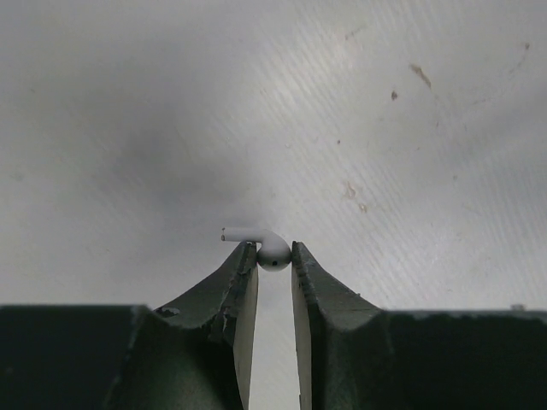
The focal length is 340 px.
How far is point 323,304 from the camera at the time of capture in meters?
0.079

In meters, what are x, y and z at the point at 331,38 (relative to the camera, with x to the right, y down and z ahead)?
(0.027, -0.079, 0.154)

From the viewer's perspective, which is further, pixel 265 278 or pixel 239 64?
pixel 265 278

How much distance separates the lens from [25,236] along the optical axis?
0.166m

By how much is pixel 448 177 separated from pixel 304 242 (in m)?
0.088

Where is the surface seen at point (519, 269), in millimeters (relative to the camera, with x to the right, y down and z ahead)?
(160, 40, 216)

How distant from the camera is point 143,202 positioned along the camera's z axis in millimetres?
168

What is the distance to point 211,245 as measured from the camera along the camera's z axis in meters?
0.181

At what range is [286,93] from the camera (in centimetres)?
16.0

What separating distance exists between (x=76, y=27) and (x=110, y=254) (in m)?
0.107

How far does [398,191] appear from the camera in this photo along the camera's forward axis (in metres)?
0.185

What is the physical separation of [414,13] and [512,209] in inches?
5.05

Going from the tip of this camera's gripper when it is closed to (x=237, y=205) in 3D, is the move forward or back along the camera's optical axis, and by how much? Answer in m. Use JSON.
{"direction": "forward", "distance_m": 0.026}

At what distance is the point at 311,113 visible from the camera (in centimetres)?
16.5

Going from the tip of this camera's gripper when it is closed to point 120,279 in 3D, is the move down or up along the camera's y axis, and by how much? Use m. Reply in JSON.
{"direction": "down", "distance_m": 0.021}

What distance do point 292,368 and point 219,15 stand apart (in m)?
0.206

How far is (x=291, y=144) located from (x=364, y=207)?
0.055 meters

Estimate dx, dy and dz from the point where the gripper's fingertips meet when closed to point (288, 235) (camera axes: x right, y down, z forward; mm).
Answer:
(8, -3, 36)

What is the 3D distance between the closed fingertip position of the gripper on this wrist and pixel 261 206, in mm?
34

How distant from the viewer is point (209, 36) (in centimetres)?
14.7

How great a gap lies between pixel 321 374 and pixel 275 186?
0.122m

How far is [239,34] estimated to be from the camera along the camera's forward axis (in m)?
0.149

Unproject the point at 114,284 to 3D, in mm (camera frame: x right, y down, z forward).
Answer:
(-87, 42, 181)

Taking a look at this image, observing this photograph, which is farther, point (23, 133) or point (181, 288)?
point (181, 288)

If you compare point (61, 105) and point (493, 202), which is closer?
point (61, 105)
